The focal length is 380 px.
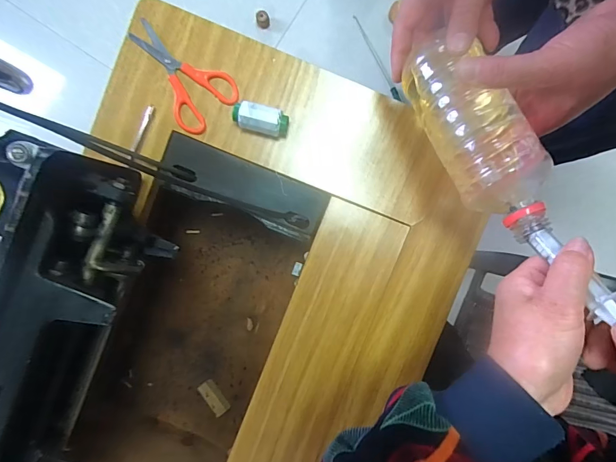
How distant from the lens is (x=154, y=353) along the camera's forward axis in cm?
62.9

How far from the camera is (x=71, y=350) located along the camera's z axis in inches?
13.17

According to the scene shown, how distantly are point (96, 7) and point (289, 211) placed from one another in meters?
1.099

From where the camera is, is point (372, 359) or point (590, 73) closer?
point (590, 73)

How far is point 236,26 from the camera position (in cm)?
112.1

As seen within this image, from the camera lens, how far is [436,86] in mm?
302

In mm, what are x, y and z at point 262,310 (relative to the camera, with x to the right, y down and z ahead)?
(-71, 129, 616)

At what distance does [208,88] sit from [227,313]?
34.6cm

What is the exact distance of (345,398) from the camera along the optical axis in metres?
0.412

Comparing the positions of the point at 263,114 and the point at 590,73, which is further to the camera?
the point at 263,114

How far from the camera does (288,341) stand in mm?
416

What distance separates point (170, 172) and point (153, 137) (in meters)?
0.037

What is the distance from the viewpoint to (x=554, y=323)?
0.214 m

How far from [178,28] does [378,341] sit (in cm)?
38.8

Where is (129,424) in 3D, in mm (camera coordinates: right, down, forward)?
(-270, 297, 594)

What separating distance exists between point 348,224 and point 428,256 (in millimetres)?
96

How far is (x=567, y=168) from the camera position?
1086 millimetres

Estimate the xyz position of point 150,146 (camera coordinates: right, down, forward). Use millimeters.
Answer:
(-160, -86, 411)

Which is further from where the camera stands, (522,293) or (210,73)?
(210,73)

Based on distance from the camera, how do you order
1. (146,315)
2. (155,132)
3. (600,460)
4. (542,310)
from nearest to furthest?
(542,310), (600,460), (155,132), (146,315)

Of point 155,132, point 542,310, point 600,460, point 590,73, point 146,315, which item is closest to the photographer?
point 542,310

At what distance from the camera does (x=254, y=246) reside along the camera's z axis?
62.1 centimetres

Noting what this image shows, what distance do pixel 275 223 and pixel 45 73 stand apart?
117.6 cm
